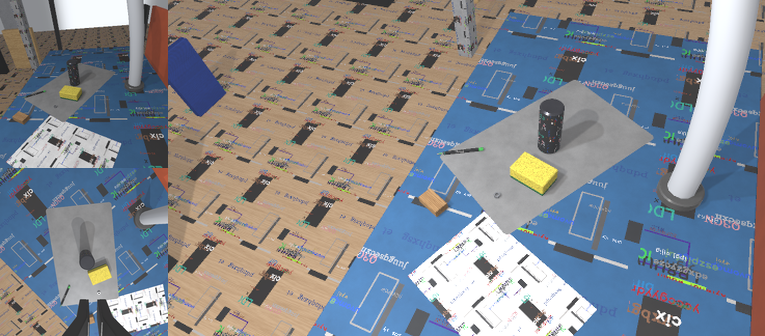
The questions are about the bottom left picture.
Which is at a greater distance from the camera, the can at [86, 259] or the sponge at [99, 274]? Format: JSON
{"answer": "sponge"}
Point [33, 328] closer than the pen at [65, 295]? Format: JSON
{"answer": false}
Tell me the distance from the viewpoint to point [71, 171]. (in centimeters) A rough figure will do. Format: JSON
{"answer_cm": 51}
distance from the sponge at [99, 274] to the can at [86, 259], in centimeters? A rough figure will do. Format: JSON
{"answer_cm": 14}
